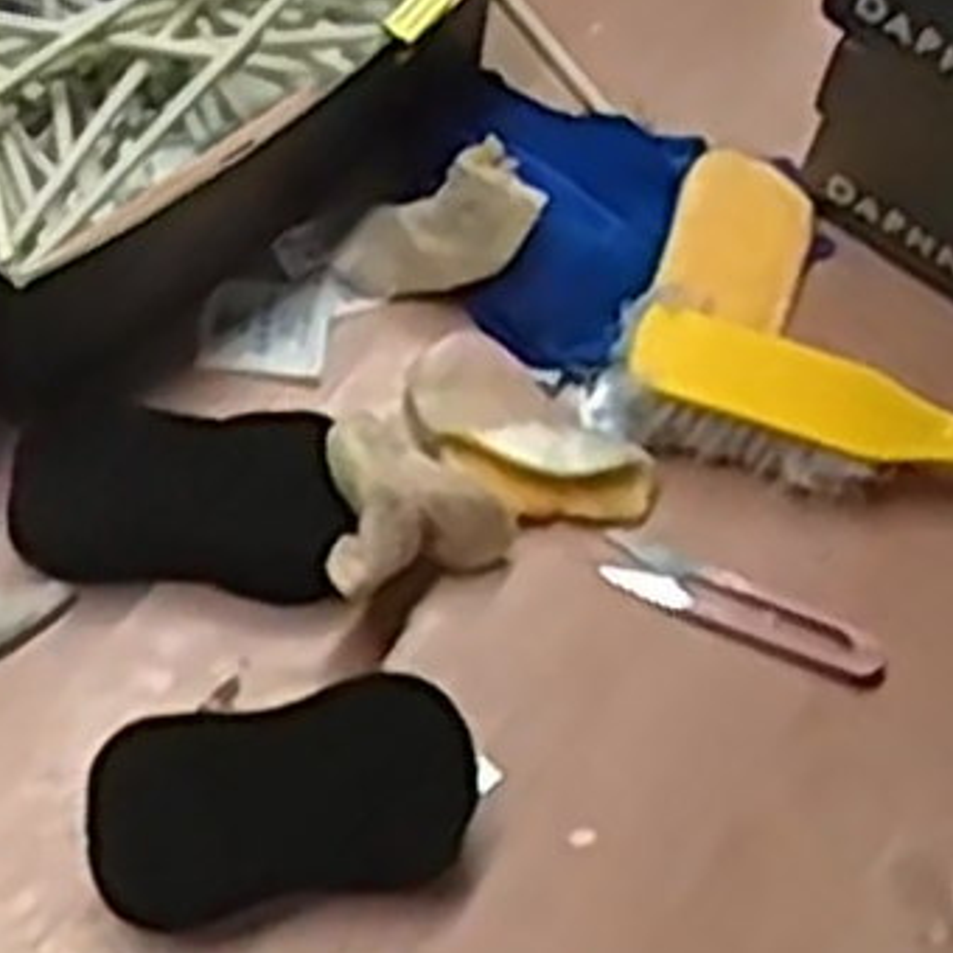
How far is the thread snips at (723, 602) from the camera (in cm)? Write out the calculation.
Opposite edges: (605, 560), (885, 670)
Physical size ≈ 10.7 cm
Size in the image = √((885 − 605)² + (670 − 560)²) = 301 px
Focal length ≈ 2090 px
Depth = focal length × physical size / size in the image = 2090 × 10.7 / 301 = 74.3 cm
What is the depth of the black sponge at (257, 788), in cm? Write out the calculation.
Opposite edges: (84, 838), (478, 765)
Physical size ≈ 13.3 cm
Size in the image = √((478 − 84)² + (838 − 765)²) = 401 px
Depth = focal length × physical size / size in the image = 2090 × 13.3 / 401 = 69.3 cm
